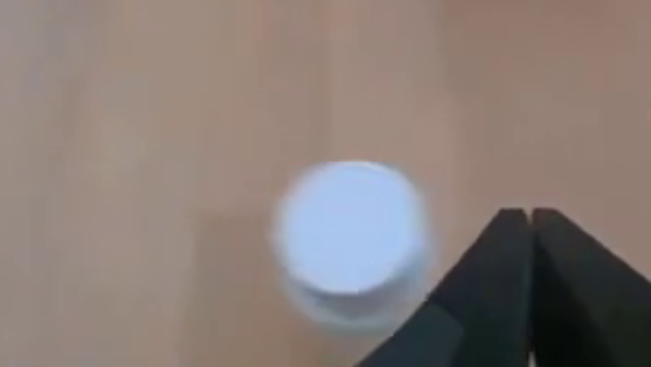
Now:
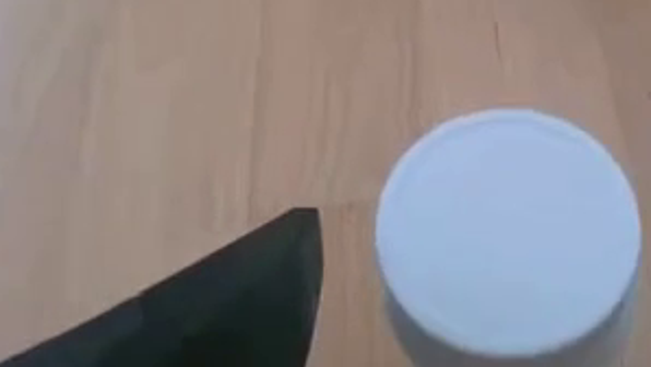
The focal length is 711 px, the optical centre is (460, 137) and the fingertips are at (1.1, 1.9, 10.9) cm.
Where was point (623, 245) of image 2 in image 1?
[404, 240]
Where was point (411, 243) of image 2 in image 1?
[303, 235]
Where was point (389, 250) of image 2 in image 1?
[287, 237]
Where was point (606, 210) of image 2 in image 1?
[394, 224]
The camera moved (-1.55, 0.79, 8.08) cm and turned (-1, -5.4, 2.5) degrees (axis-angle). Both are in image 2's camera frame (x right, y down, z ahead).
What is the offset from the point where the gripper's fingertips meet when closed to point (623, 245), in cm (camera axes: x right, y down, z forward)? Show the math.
Match in image 1: (404, 240)
Lens distortion: small
Corrected for the turn = (404, 240) rotated by (1, 5.4, -2.5) degrees = (475, 228)
Shift in x = 475 - 623 = -148 px
Pixels from centre = 475 - 460 = 15 px
Depth = (focal length * move right - pixels from centre * move ahead) / shift = (711 * (-1.55) - 15 * 8.08) / (-148) = (-1102.05 - 121.2) / (-148) = -1223.25 / (-148) = 8.3 cm
Right of the camera = (x - centre x) * depth / focal length = (623 - 460) * 8.3 / 711 = 1.9 cm
Down from the camera = (y - centre y) * depth / focal length = (245 - 137) * 8.3 / 711 = 1.3 cm
From the fingertips = (right, down, depth) - fingertips = (1.9, 1.3, 8.3) - (1.1, 1.9, 10.9) = (0.8, -0.6, -2.6) cm
Between the fingers? maybe
